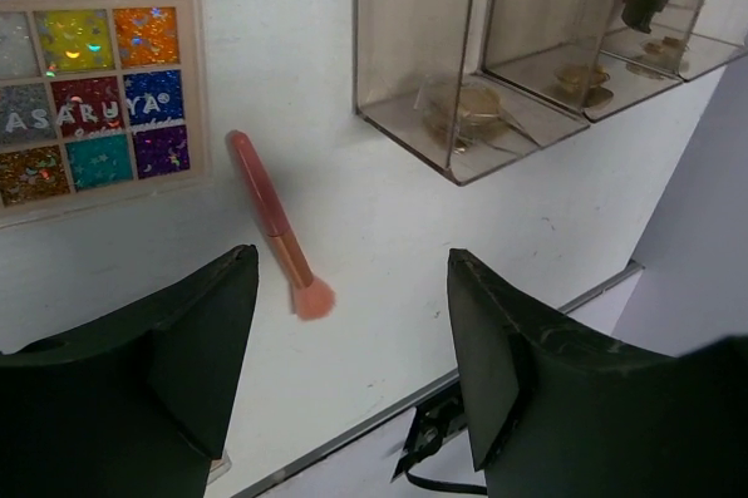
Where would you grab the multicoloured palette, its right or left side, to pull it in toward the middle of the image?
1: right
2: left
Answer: 1: right
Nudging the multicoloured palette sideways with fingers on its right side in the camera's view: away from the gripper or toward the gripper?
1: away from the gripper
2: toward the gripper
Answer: 1: away from the gripper
